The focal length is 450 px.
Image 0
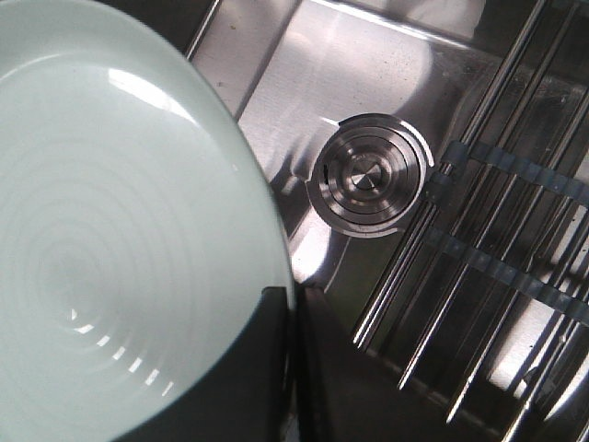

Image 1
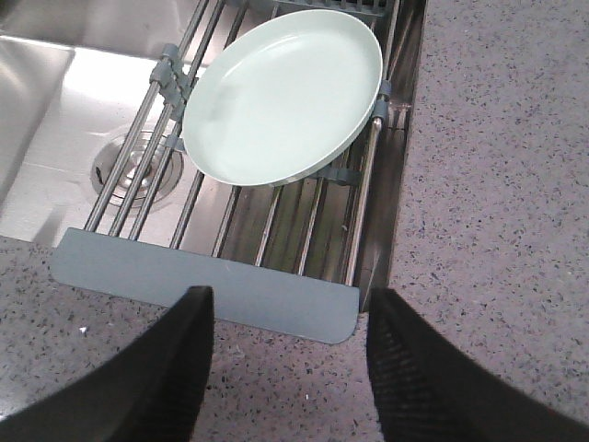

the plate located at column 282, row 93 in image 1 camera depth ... 41.7 cm
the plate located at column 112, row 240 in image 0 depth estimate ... 15.1 cm
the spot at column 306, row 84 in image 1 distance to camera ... 41.4 cm
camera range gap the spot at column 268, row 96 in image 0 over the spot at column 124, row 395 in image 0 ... 35.0 cm
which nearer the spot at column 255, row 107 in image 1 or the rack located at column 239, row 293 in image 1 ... the rack located at column 239, row 293 in image 1
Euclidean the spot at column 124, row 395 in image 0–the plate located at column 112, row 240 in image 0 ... 5.2 cm
